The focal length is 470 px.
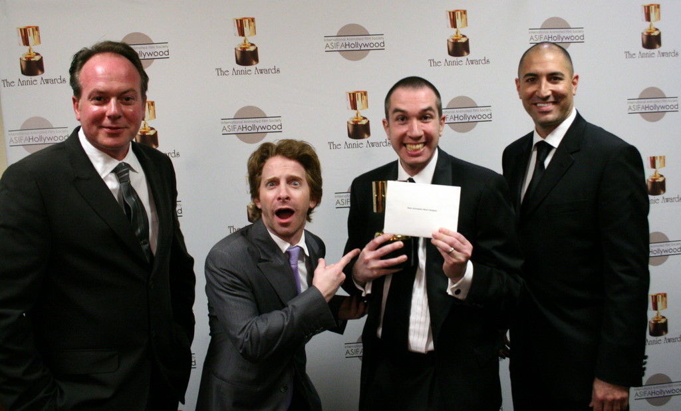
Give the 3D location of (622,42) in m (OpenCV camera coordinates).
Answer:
(1.74, -1.01, 2.89)

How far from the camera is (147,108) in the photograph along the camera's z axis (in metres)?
2.73

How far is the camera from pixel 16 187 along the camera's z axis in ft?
4.88

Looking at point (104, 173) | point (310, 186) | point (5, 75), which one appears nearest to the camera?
point (104, 173)

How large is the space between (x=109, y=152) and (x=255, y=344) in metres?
0.87

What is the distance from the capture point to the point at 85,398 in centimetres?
158

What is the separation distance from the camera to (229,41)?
2.73m

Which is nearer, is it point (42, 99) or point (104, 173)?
point (104, 173)

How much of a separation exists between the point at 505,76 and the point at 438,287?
1.66 metres

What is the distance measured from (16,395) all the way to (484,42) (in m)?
2.80

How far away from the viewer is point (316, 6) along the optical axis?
9.03ft

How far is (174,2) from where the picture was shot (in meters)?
2.70

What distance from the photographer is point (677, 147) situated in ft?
9.71

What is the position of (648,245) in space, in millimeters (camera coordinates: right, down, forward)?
(1208, 155, 1844)

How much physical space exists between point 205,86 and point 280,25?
0.57m

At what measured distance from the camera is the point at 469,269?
170cm

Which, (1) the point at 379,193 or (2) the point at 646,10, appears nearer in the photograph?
(1) the point at 379,193

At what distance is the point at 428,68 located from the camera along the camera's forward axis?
2811 mm

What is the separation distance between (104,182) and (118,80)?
14.4 inches

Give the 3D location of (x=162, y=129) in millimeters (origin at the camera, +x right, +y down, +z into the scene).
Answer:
(-1040, -445, 2744)

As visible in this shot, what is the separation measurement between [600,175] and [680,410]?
2268 mm

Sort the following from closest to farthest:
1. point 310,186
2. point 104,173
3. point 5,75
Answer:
point 104,173 → point 310,186 → point 5,75

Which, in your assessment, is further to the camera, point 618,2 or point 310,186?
point 618,2
